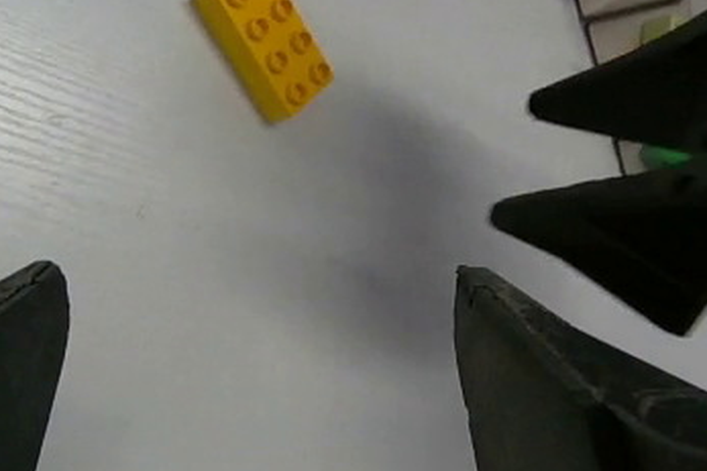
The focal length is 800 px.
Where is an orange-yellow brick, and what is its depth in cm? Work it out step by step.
Location: (249, 13)
Edge pixels: (231, 62), (300, 20)
Size in the image = sqrt((300 - 231)^2 + (62 - 20)^2) = 81 px
Real size ≈ 3.5 cm
Distance = focal length * real size / size in the image = 800 * 3.5 / 81 = 34.6 cm
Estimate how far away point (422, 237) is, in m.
0.414
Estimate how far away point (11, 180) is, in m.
0.290
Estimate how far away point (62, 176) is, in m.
0.301
